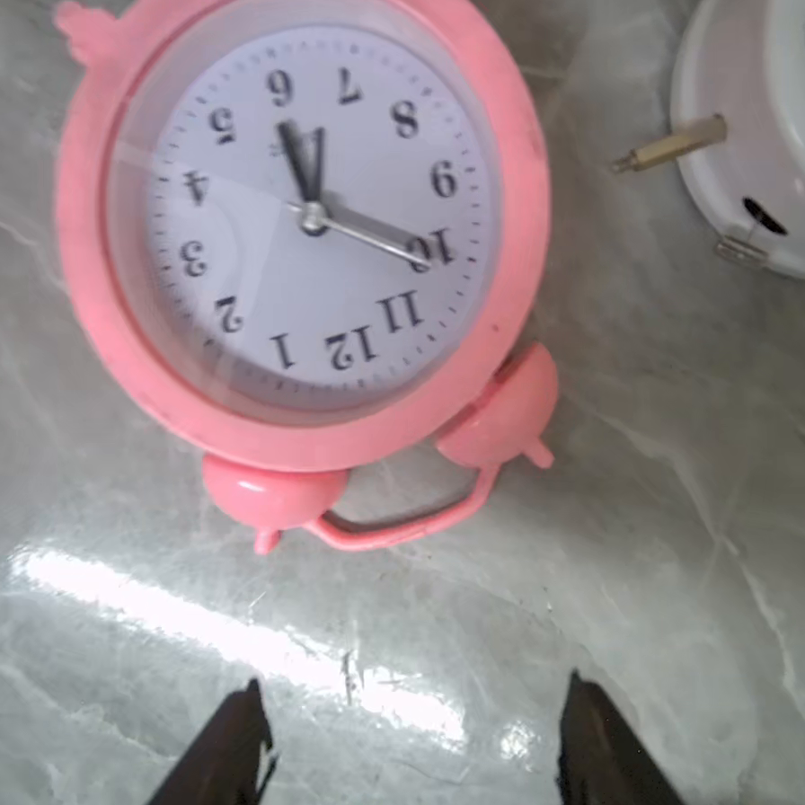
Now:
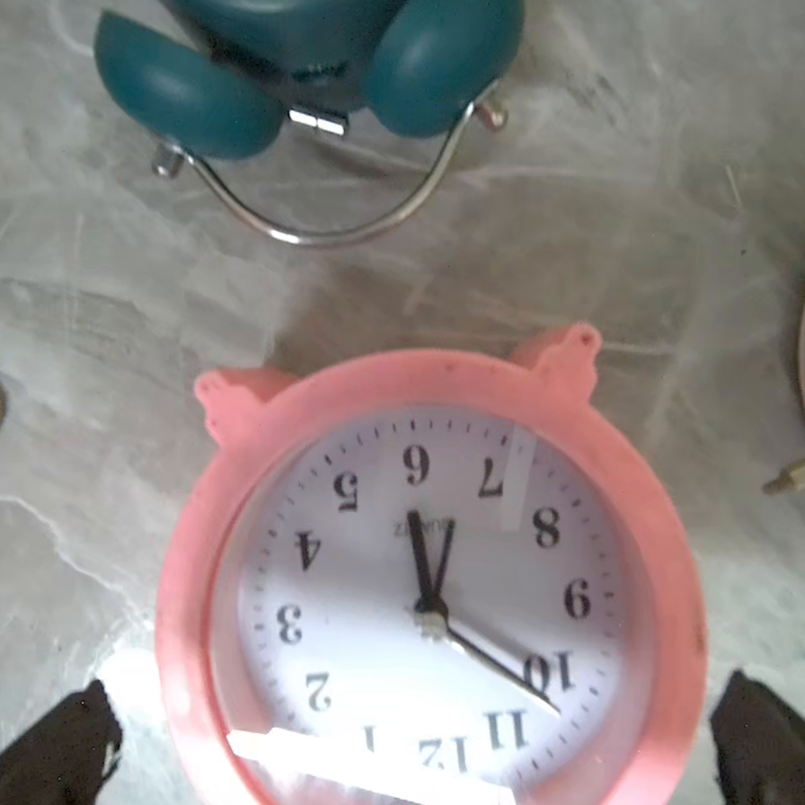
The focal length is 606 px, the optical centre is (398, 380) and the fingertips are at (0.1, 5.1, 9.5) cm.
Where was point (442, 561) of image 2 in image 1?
[317, 170]
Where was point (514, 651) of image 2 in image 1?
[395, 238]
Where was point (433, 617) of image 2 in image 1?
[317, 208]
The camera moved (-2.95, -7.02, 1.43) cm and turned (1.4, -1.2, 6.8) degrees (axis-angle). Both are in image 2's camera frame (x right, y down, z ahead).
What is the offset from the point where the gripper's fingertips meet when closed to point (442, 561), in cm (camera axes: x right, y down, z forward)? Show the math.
Match in image 1: (317, 170)
Lens distortion: small
Without the rotation = (317, 170) rotated by (-1.4, 1.2, -6.8) degrees = (307, 197)
Disparity in y = 197 - 561 = -364 px
Pixels from centre = 197 - 380 = -183 px
Depth = (focal length * move down - pixels from centre * move ahead) / disparity = (606 * (-7.02) - (-183) * 1.43) / (-364) = (-4254.12 - (-261.69)) / (-364) = -3992.43 / (-364) = 11.0 cm
Right of the camera ≈ 0.8 cm
Down from the camera ≈ 3.1 cm
Offset = (right, down, depth) - fingertips = (0.8, 3.1, 11.0) - (0.1, 5.1, 9.5) = (0.7, -2.0, 1.5) cm
Between the fingers? no
